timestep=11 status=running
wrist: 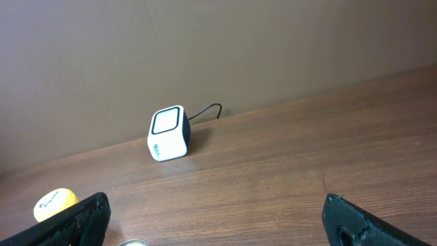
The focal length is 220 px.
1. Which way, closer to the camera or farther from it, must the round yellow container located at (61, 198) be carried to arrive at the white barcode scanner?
farther
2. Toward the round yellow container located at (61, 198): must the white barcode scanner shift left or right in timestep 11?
left
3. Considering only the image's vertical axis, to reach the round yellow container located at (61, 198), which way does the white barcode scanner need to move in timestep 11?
down
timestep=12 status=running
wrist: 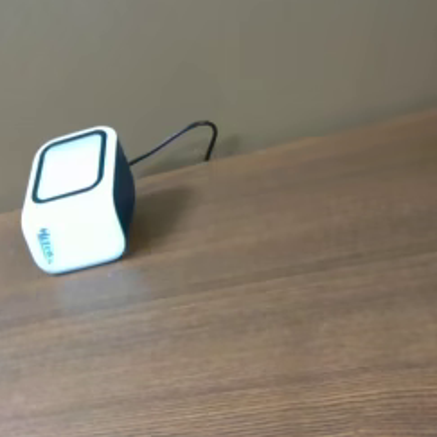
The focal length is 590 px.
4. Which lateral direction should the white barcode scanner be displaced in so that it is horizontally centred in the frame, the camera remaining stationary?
right
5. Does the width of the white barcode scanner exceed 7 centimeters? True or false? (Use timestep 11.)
True
